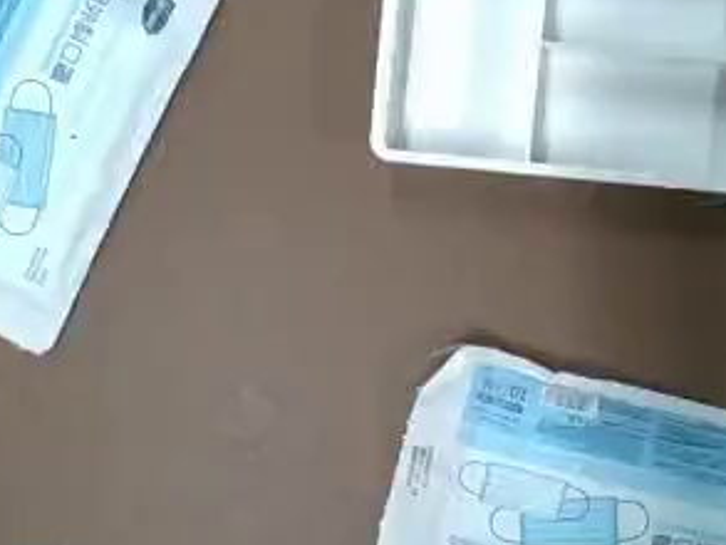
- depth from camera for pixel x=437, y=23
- 21.8 inches.
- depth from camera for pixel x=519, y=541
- 22.2 inches.
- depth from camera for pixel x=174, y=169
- 22.7 inches.
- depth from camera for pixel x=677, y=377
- 22.0 inches.
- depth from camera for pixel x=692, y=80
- 21.4 inches.
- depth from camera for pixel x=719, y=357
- 21.9 inches.
